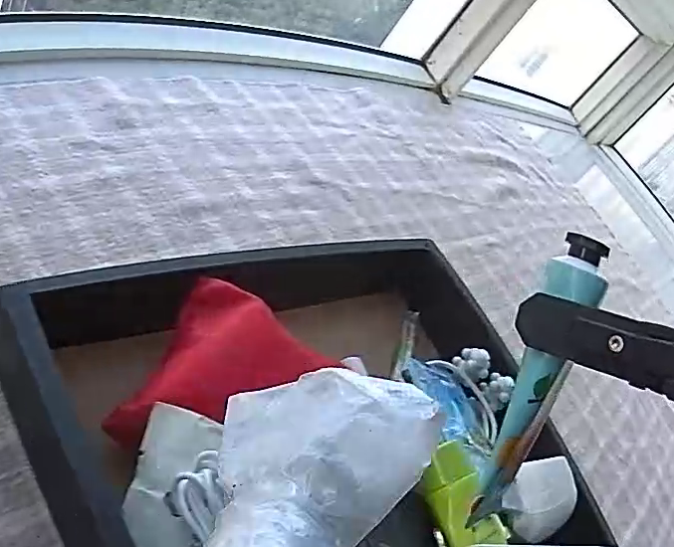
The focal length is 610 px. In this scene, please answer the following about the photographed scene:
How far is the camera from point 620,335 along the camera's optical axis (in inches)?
6.60

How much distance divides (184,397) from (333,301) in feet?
0.594

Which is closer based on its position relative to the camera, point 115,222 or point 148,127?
point 115,222

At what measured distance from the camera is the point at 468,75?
868 millimetres

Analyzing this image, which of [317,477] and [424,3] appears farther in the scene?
[424,3]

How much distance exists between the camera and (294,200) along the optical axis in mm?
484

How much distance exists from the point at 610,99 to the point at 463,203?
3.051 ft

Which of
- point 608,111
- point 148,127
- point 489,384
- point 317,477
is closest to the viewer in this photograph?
point 317,477

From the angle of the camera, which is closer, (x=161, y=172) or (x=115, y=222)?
(x=115, y=222)

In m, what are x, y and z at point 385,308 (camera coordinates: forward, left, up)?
(0.450, -0.036, -0.025)

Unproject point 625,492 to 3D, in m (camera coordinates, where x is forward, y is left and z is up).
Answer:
(0.506, -0.280, -0.185)

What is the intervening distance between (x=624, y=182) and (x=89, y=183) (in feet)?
4.376

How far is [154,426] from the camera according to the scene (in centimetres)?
24.5

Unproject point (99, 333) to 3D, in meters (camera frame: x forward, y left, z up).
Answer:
(0.293, 0.120, -0.028)

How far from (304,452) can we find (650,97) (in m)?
1.516

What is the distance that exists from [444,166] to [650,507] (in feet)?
1.408

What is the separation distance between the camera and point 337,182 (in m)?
0.541

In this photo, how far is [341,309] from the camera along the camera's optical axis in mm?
423

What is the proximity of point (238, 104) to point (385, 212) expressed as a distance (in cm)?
16.4

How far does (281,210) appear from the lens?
467 millimetres

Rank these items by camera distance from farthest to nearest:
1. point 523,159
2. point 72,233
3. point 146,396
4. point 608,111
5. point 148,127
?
point 608,111 → point 523,159 → point 148,127 → point 72,233 → point 146,396

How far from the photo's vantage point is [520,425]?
0.207 m

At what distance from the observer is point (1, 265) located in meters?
0.299
